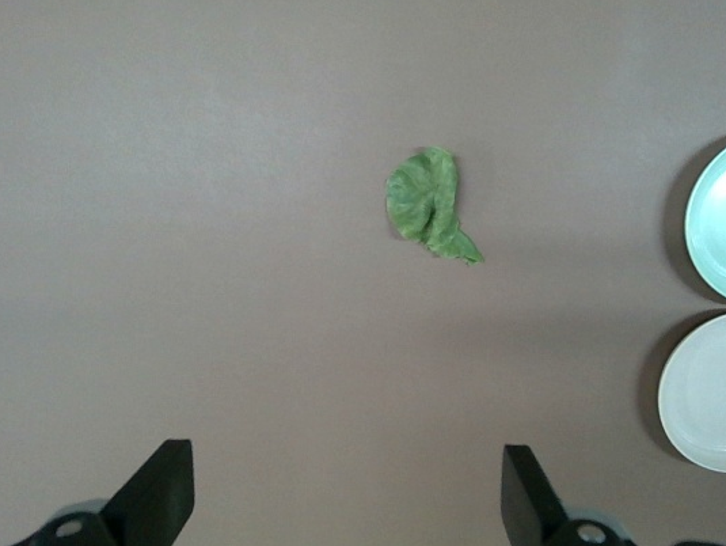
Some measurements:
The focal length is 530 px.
[request] Guess how far point (281, 501) is from the lens. In mm, please.
[reply] 660 millimeters
[request] What distance separates point (320, 257) from the camera? In mm, please.
[reply] 610 millimeters
[request] Tell me the distance between point (90, 317) and point (22, 295). In mm, please.
[reply] 84 millimeters
[request] What distance separates point (609, 452) from point (320, 257)? In mm, please.
[reply] 424 millimeters
[request] Find the real distance, not the image one, between point (175, 231) and point (281, 501). In mm, please.
[reply] 356 millimeters
[request] What's the z-distance of point (273, 15) from the camera? In mm, please.
[reply] 571 millimeters
[request] Say the depth of point (609, 452). In mm, please.
[reply] 630 millimeters
